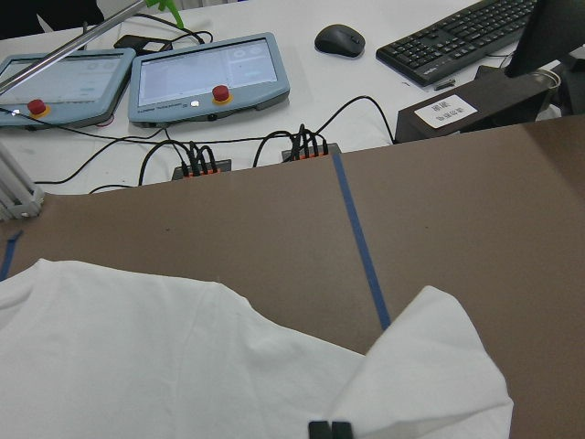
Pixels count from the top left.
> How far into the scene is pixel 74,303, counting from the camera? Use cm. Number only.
44.1
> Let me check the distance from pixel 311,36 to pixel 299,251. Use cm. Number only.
64.4
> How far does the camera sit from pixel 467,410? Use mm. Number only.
209
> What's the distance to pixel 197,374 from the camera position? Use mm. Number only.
385
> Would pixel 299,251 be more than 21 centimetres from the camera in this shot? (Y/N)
Y
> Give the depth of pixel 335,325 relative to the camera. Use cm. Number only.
40.4
